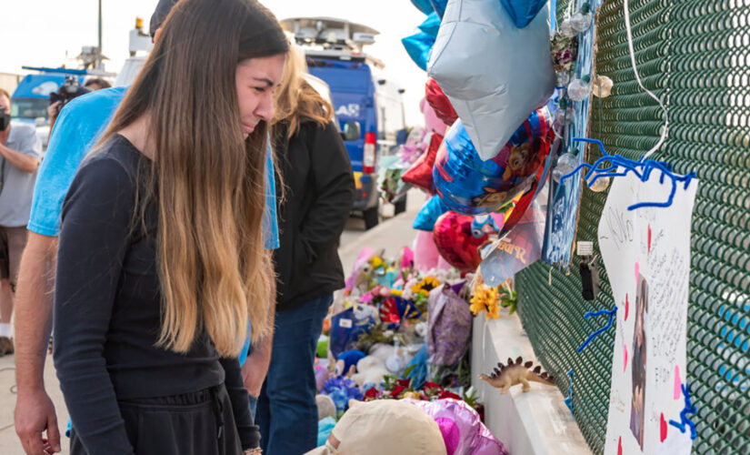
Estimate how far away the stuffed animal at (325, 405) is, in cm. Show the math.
Opposite edges: (320, 394), (324, 418)
Real size ≈ 12.9 cm
Apparent size = sqrt((324 - 320)^2 + (418 - 394)^2) = 24 px
Focal length ≈ 860 px
Distance from the camera = focal length * real size / apparent size = 860 * 12.9 / 24 = 462.2 cm
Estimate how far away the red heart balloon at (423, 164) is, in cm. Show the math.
Opposite edges: (441, 135), (417, 187)
Real size ≈ 30.0 cm
Apparent size = sqrt((441 - 417)^2 + (187 - 135)^2) = 57 px
Distance from the camera = focal length * real size / apparent size = 860 * 30.0 / 57 = 452.6 cm
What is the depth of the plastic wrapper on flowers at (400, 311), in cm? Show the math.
Opposite edges: (379, 313), (421, 313)
Real size ≈ 27.8 cm
Apparent size = 421 - 379 = 42 px
Distance from the camera = focal length * real size / apparent size = 860 * 27.8 / 42 = 569.2 cm
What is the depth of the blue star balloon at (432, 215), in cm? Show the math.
Opposite edges: (439, 196), (414, 229)
Real size ≈ 23.9 cm
Apparent size = sqrt((439 - 414)^2 + (229 - 196)^2) = 41 px
Distance from the camera = focal length * real size / apparent size = 860 * 23.9 / 41 = 501.3 cm
